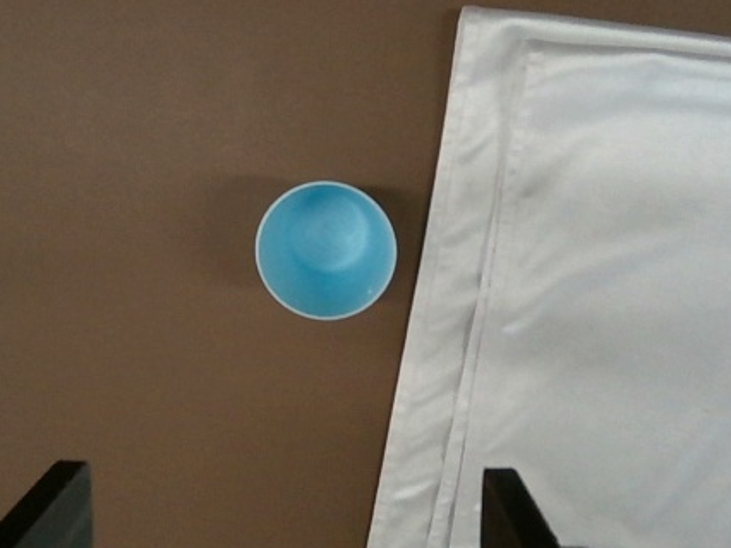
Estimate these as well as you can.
Input: Is the cloth at pixel (x=642, y=320) closer to the image's right edge than to its left edge?
Output: Yes
Input: With the least rotation, the arm should get the cloth at pixel (x=642, y=320) off the edge of the image. Should the camera yaw right or left?
Output: Left
